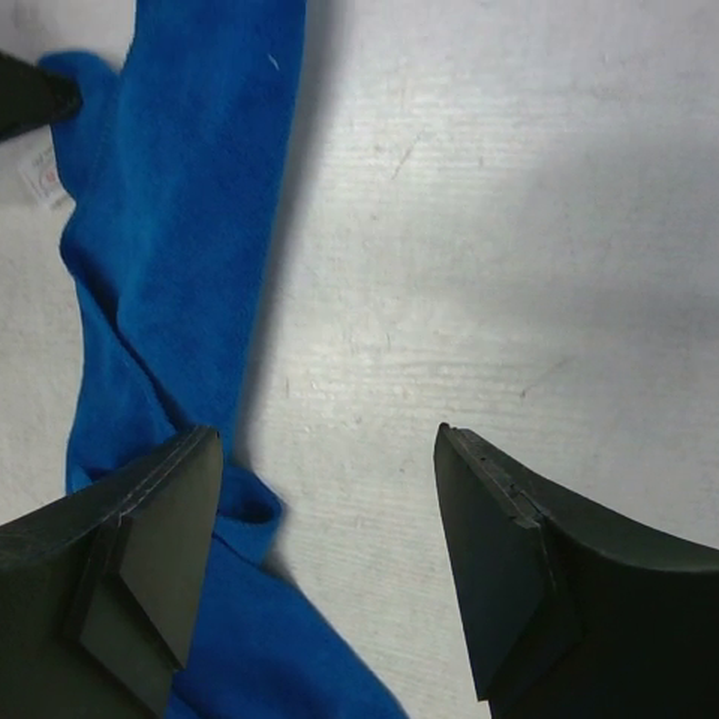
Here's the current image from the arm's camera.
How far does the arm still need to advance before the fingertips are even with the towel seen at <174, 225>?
4.4 in

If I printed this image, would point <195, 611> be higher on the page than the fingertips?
no

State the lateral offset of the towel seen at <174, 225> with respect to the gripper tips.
left 2.3 in

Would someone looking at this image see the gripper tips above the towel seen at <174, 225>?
no

